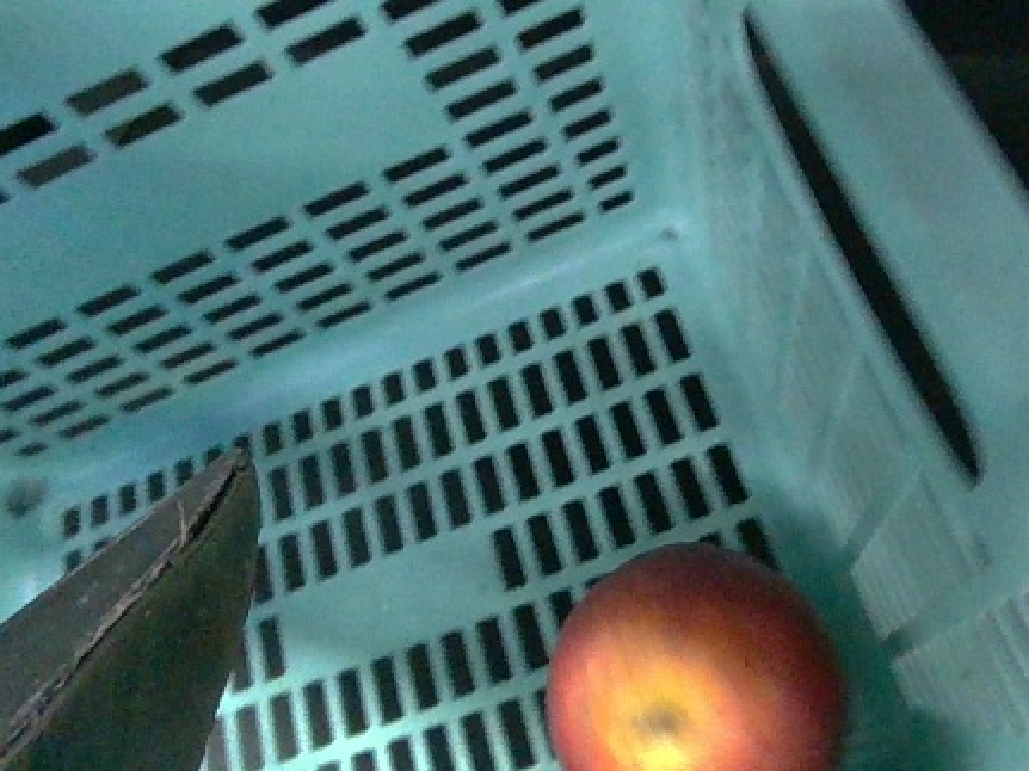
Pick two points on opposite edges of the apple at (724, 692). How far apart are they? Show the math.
Real size: about 7.5 cm
Edges: (550, 692), (843, 692)
Size in pixels = 843 - 550 = 293 px
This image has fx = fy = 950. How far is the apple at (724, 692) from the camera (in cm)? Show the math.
Distance = focal length * real size / size in pixels = 950 * 7.5 / 293 = 24.3 cm
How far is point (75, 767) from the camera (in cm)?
6.8
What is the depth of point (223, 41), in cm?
26.2
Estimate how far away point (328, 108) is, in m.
0.281
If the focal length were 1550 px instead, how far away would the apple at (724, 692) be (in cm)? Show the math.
Distance = focal length * real size / size in pixels = 1550 * 7.5 / 293 = 39.7 cm
